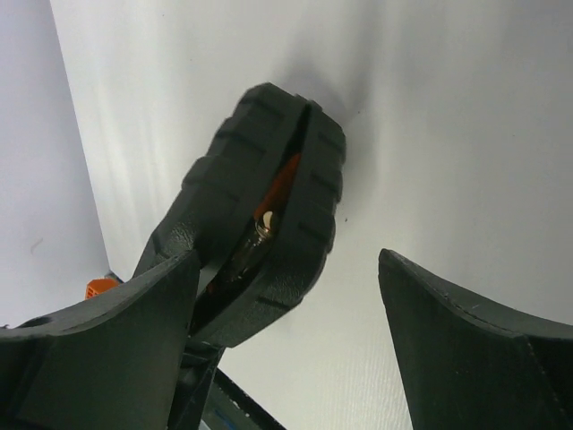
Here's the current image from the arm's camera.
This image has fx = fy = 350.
What's the spatial distance between pixel (x=450, y=261) and pixel (x=399, y=404), in centimeters? Tell me briefly.
13 centimetres or so.
Hey, which is nearer the camera, pixel (x=440, y=289) or pixel (x=399, y=404)? Tell me briefly.
Pixel (x=440, y=289) is the nearer one.
how about pixel (x=419, y=402), is it farther than 4.2 centimetres from the camera
True or false?
True.
For this image, determine the depth of pixel (x=450, y=261). Use centimeters. Tell me briefly.
Its depth is about 21 centimetres.
Could you estimate how far pixel (x=139, y=100) is from the camera, in centimeters? Tell me briefly.
Approximately 47 centimetres.
